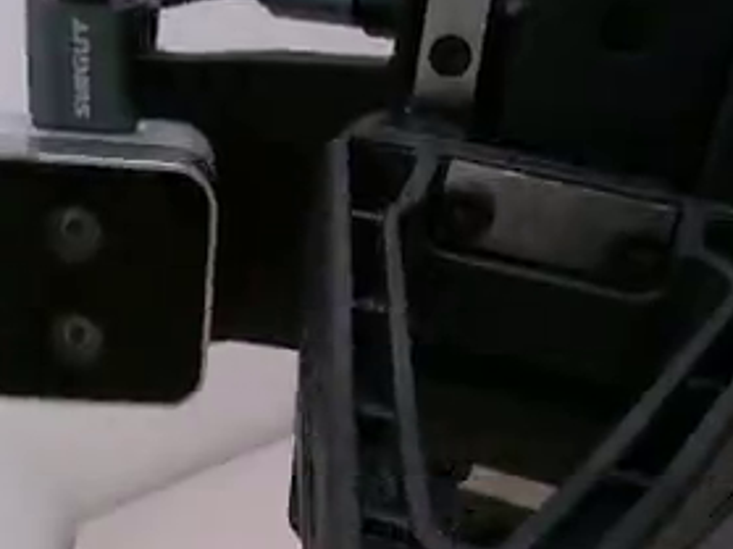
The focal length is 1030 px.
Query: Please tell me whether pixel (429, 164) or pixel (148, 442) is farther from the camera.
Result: Pixel (148, 442).
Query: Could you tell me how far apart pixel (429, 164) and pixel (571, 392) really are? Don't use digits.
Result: Thirty-four millimetres.
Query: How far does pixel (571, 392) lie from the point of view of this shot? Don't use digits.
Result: One hundred thirty-one millimetres.
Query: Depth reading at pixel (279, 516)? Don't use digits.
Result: Eight hundred sixteen millimetres.
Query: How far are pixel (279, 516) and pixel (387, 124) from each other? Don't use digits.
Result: Seven hundred thirteen millimetres.
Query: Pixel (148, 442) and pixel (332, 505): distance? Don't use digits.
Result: Eight hundred eighty-three millimetres.
